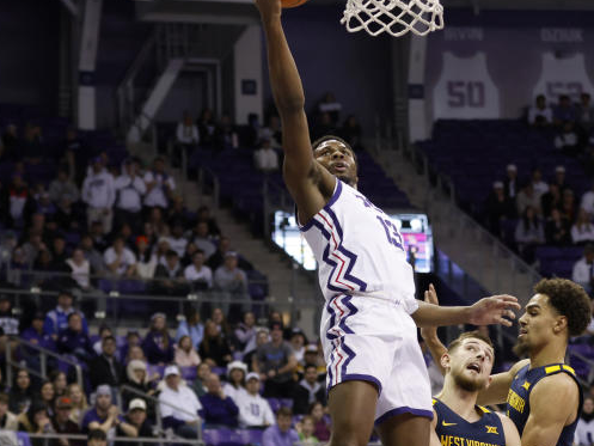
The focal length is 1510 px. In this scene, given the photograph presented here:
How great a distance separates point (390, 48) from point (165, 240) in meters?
11.3

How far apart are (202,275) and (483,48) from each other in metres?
12.9

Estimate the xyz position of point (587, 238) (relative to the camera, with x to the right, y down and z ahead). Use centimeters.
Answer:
(513, 27, 2650)

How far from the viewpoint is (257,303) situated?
69.3 feet

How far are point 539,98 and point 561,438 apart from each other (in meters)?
24.3

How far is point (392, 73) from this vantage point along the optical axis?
1255 inches

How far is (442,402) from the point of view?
24.7 feet

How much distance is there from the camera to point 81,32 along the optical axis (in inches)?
1131

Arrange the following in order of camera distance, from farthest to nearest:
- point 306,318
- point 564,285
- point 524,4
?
point 524,4 → point 306,318 → point 564,285

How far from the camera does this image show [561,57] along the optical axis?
33.0 metres

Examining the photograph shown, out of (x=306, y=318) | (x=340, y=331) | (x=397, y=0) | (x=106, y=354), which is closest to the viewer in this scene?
(x=340, y=331)

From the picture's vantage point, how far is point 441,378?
19.3 m

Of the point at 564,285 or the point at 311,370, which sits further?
the point at 311,370

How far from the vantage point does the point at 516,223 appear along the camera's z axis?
26486 mm

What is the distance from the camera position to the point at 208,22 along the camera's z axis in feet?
93.0

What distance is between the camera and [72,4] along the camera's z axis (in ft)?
93.6

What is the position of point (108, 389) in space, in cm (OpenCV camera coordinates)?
(-212, 186, 1694)

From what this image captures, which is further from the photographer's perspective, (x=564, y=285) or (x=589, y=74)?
(x=589, y=74)

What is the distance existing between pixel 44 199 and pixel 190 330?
156 inches

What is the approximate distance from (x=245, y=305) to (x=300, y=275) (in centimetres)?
181

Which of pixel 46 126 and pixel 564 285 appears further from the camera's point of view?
pixel 46 126

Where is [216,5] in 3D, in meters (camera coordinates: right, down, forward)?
(-1.47, -3.99, 27.95)

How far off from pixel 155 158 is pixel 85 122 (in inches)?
105
